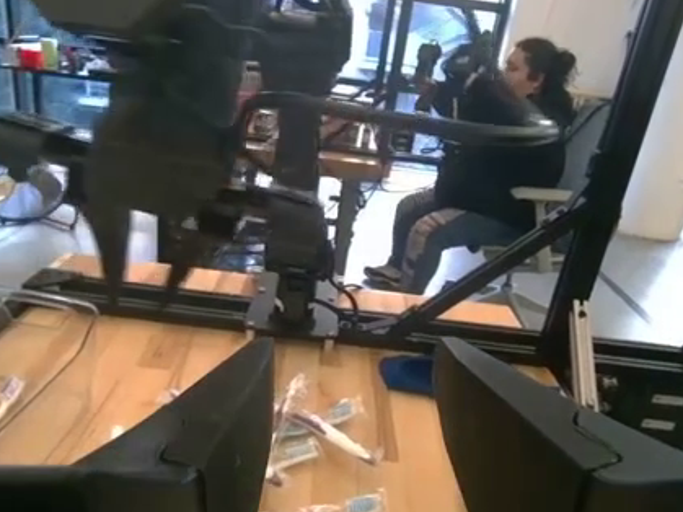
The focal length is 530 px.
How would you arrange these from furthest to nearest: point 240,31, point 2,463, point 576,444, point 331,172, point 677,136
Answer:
1. point 677,136
2. point 331,172
3. point 2,463
4. point 240,31
5. point 576,444

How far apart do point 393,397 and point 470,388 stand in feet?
1.86

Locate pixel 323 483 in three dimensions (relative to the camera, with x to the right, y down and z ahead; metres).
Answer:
(-0.017, 0.213, 0.489)

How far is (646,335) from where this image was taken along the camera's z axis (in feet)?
9.61

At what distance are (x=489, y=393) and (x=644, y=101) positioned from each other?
645 millimetres

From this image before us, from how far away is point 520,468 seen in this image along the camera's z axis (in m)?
0.07

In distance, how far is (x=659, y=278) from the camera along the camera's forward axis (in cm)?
373.7

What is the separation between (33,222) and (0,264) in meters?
0.60

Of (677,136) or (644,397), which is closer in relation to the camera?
(644,397)

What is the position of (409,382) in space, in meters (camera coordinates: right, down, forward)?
(0.084, 0.157, 0.659)

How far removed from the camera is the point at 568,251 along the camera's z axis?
689 millimetres

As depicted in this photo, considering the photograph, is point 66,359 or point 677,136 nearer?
point 66,359

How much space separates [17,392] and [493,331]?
61.2 cm

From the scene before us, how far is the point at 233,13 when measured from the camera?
25.8 cm

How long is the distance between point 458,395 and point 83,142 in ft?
0.86

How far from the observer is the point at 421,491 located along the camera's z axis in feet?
1.64

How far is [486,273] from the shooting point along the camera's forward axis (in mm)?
693

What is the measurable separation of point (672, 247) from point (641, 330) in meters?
1.83

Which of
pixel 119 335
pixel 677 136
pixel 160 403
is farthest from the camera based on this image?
pixel 677 136

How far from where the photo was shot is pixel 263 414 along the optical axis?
86 mm

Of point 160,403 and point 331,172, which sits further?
point 331,172

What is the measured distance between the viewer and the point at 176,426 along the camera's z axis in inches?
2.54

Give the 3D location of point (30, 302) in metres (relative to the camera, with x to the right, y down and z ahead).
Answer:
(-0.426, 0.063, 0.695)
